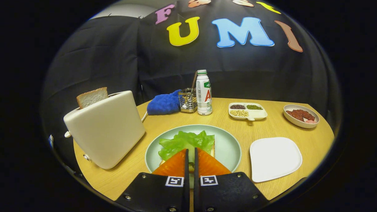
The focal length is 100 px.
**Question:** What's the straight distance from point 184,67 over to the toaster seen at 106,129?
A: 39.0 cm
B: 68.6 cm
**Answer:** B: 68.6 cm

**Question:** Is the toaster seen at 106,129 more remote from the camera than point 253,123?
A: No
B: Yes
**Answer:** A: No

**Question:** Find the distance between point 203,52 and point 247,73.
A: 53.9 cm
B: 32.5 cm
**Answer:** B: 32.5 cm

